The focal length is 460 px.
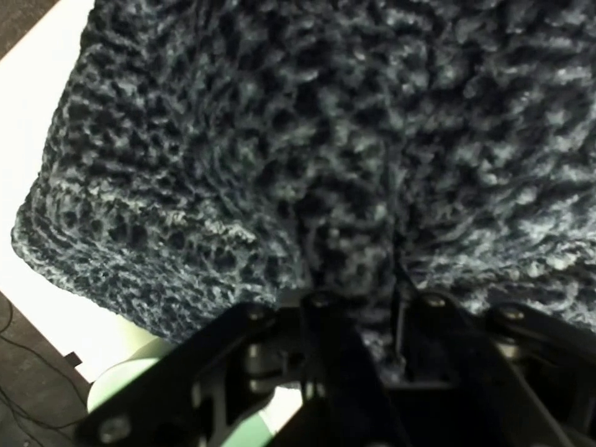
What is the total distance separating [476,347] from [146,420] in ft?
0.23

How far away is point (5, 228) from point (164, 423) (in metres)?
0.43

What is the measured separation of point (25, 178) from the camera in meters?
0.40

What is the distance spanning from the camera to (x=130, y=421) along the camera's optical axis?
8.3cm

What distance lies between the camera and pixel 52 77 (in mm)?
358

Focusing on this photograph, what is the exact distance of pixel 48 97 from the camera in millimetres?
366

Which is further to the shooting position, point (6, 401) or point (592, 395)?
point (6, 401)

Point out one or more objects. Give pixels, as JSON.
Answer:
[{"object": "cloth", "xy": [236, 143]}]

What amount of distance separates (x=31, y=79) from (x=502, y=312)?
1.264ft

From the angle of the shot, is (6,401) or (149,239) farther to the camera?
(6,401)

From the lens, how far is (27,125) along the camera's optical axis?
0.38 m

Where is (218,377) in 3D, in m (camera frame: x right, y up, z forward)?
(-0.018, -0.034, 0.100)

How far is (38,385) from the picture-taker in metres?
1.89

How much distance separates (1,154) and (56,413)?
1.99m

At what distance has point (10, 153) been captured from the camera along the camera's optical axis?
0.39m

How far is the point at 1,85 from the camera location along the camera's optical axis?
36.0 centimetres

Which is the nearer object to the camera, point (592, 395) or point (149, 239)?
point (592, 395)

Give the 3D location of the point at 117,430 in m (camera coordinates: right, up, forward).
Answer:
(-0.033, -0.038, 0.080)
